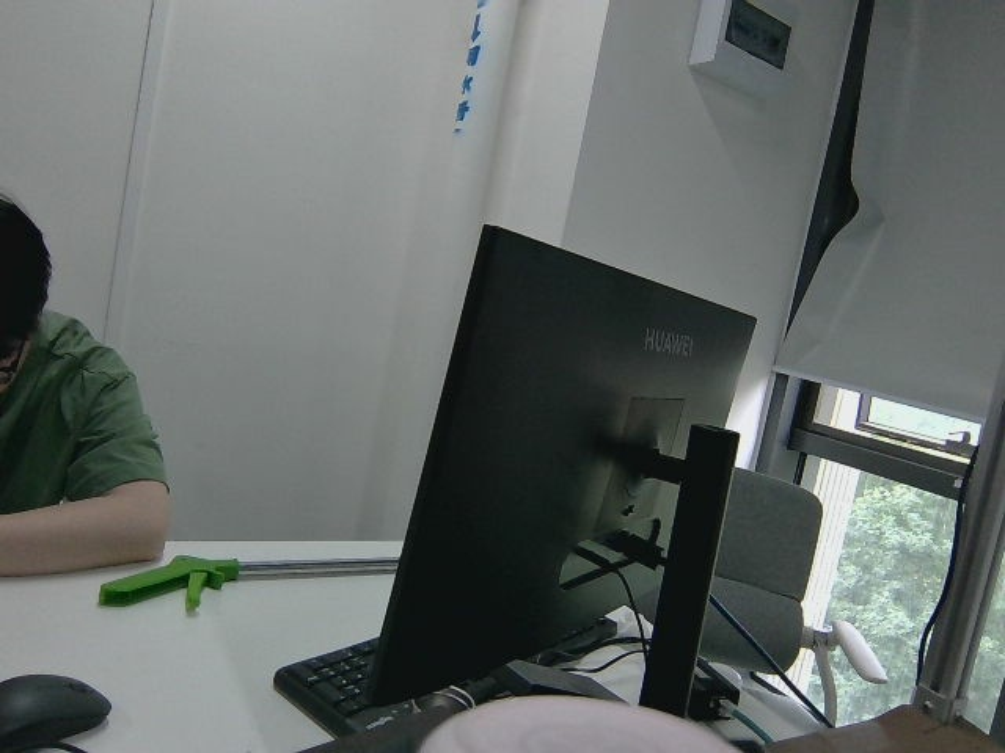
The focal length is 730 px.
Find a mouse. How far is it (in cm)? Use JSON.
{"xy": [43, 706], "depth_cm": 56.3}
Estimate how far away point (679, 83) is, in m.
1.956
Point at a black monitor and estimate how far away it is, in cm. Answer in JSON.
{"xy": [584, 361], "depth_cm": 53.3}
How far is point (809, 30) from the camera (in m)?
2.172
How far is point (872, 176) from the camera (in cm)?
219.5
